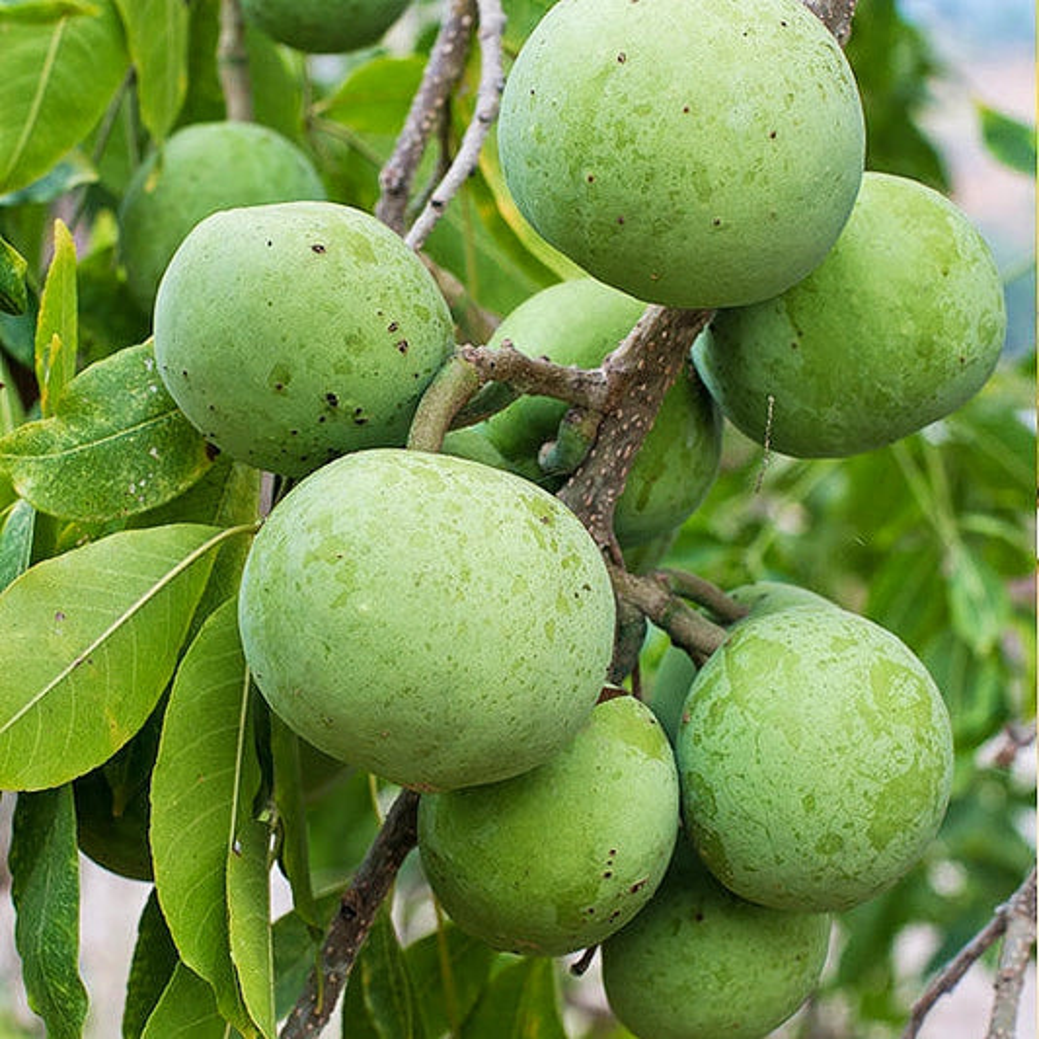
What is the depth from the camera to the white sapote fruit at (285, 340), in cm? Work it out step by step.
Edges: (153, 340), (455, 340)
Actual size across the line of sight ≈ 6.4 cm
Size in pixels = 455 - 153 = 302 px
Focal length ≈ 2810 px
Distance from the camera = focal length × actual size / size in pixels = 2810 × 6.4 / 302 = 59.5 cm
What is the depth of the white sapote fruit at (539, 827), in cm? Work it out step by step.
Edges: (438, 902), (677, 773)
Actual size across the line of sight ≈ 5.9 cm
Size in pixels = √((677 - 438)² + (902 - 773)²) = 272 px
Distance from the camera = focal length × actual size / size in pixels = 2810 × 5.9 / 272 = 61.0 cm
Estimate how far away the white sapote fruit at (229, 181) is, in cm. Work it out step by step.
Edges: (126, 282), (313, 164)
Actual size across the line of sight ≈ 6.5 cm
Size in pixels = √((313 - 126)² + (282 - 164)²) = 221 px
Distance from the camera = focal length × actual size / size in pixels = 2810 × 6.5 / 221 = 82.6 cm
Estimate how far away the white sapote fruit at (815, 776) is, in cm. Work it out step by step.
Edges: (815, 603), (815, 911)
Actual size across the line of sight ≈ 6.7 cm
Size in pixels = 911 - 603 = 308 px
Distance from the camera = focal length × actual size / size in pixels = 2810 × 6.7 / 308 = 61.1 cm
